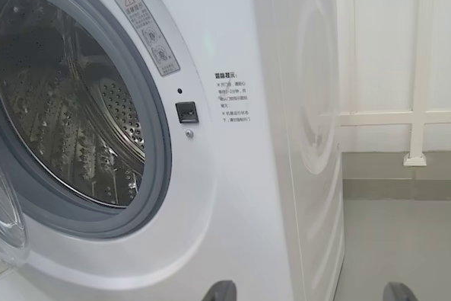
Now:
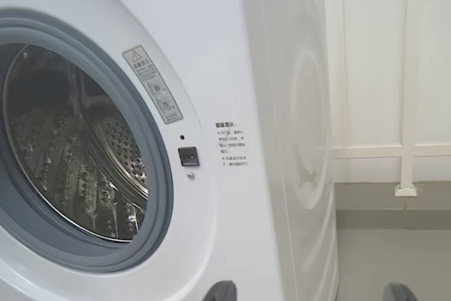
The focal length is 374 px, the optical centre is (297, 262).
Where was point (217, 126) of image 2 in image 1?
[216, 77]
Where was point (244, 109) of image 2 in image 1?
[246, 59]
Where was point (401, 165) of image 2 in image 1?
[411, 133]
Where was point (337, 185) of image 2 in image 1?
[344, 154]
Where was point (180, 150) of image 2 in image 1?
[178, 105]
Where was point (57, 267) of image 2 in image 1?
[54, 233]
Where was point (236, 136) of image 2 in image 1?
[238, 88]
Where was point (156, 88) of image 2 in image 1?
[151, 35]
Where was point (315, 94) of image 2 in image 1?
[322, 50]
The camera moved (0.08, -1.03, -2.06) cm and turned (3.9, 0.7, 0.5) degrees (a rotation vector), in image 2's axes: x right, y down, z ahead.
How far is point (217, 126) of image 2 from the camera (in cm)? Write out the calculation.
In image 1: (216, 77)
Lens distortion: small
With the camera's turn undone = (216, 77) rotated by (-3.9, -0.7, -0.5) degrees = (212, 108)
Shift in y = 108 - 126 = -18 px
Pixels from centre = 108 - 262 = -154 px
Depth = (focal length · move down - pixels from centre · move ahead) / shift = (374 · (-1.03) - (-154) · (-2.06)) / (-18) = (-385.22 - 317.24) / (-18) = -702.46 / (-18) = 39.0 cm
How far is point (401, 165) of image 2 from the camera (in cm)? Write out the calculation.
In image 1: (411, 133)
Lens distortion: small
With the camera's turn undone = (411, 133) rotated by (-3.9, -0.7, -0.5) degrees = (403, 160)
Shift in y = 160 - 165 = -5 px, too small to triangulate
Depth by eye ≈ 124.0 cm
